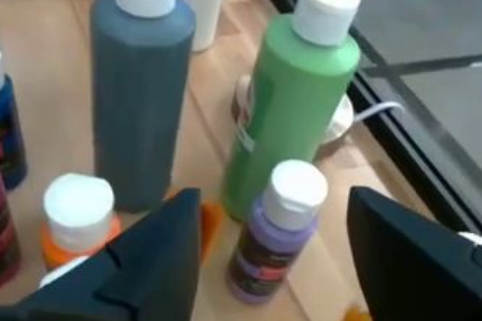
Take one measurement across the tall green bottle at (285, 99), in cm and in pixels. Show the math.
Real size ≈ 4.6 cm
Endpoints: (251, 83), (330, 120)
Size in pixels = √((330 − 251)² + (120 − 83)²) = 87 px
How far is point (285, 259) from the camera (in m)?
0.236
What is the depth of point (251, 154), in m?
0.265
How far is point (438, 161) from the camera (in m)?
0.366
